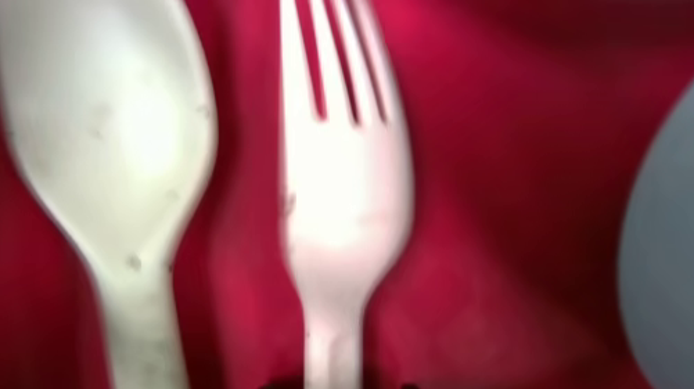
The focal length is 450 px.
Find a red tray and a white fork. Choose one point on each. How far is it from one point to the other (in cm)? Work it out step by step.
Red tray: at (507, 165), depth ≈ 9.0 cm
White fork: at (344, 206), depth ≈ 8.6 cm
Gap across the image ≈ 3.4 cm
Depth gap = 9.0 - 8.6 = 0.4 cm
Distance = √(gap across the image² + depth gap²) = √(3.4² + 0.4²) = 3.4 cm
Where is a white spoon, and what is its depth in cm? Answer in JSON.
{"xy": [107, 137], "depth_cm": 7.7}
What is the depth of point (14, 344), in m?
0.09
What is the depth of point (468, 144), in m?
0.09
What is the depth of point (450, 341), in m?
0.10
